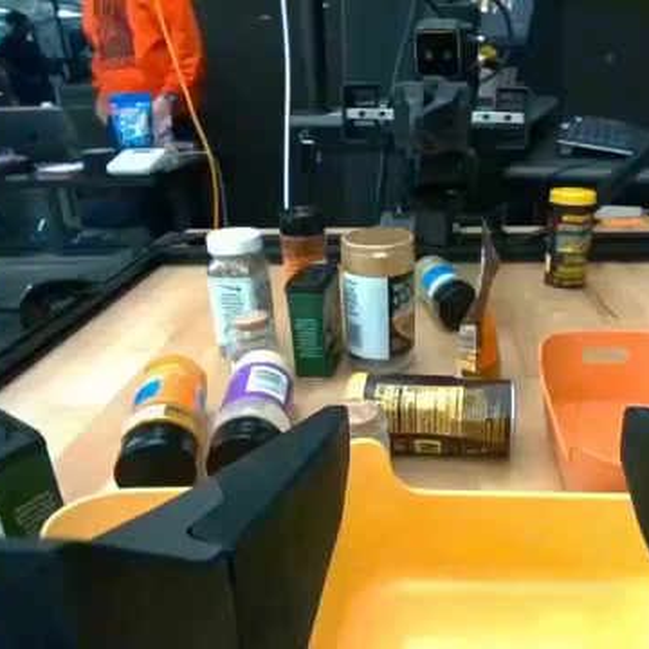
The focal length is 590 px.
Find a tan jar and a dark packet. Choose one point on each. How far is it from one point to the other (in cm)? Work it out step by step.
Tan jar: pixel (379, 294), depth ≈ 45.4 cm
Dark packet: pixel (480, 339), depth ≈ 43.9 cm
Gap in the image plane ≈ 8.4 cm
Depth gap = 45.4 − 43.9 = 1.5 cm
Total distance = √(gap in the image plane² + depth gap²) = √(8.4² + 1.5²) = 8.5 cm
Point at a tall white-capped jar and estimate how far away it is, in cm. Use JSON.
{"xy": [237, 282], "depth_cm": 48.2}
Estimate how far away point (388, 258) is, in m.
0.45
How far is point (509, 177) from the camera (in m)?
1.02
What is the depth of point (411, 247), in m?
0.46
